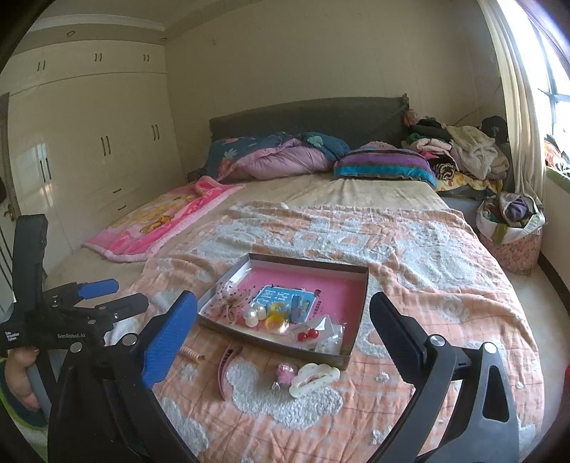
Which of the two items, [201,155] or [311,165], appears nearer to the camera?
[311,165]

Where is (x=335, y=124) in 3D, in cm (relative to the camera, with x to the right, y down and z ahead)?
(50.0, -104.9, 186.9)

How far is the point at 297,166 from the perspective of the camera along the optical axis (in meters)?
1.410

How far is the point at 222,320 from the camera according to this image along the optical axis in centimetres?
38.7

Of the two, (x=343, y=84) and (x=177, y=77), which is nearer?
(x=343, y=84)

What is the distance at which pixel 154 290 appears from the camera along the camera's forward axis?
1.676ft

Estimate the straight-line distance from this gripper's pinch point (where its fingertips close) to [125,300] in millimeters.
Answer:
140

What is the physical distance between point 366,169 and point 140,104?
2703 mm

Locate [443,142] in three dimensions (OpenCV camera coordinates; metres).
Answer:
(1.229, -0.698, 1.236)

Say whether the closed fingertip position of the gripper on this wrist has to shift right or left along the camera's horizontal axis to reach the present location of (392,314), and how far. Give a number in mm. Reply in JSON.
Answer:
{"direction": "right", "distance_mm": 50}

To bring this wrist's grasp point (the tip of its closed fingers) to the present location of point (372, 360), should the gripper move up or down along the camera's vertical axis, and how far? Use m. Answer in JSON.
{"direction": "down", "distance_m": 0.161}

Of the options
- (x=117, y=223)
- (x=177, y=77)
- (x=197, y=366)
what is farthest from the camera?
(x=177, y=77)

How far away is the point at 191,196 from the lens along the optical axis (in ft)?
4.336

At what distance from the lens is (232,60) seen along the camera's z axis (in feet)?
6.466

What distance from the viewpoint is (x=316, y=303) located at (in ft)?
1.359

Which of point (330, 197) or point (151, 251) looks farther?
point (330, 197)

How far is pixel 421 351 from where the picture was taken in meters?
0.061

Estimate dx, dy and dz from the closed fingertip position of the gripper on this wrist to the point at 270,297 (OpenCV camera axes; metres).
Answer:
(-0.027, 0.097, 0.316)

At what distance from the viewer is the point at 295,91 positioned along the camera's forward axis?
6.515ft

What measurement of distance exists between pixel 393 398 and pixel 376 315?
244mm

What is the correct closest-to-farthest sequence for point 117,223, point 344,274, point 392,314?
point 392,314 < point 344,274 < point 117,223

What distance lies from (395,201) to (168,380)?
3.198 feet

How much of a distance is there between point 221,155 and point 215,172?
0.432 ft

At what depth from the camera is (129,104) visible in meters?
1.792

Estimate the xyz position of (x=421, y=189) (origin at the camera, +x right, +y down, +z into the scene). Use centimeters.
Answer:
(70.7, -22.9, 94.3)

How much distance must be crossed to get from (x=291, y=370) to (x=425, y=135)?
6.111ft

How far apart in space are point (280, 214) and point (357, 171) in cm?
64.2
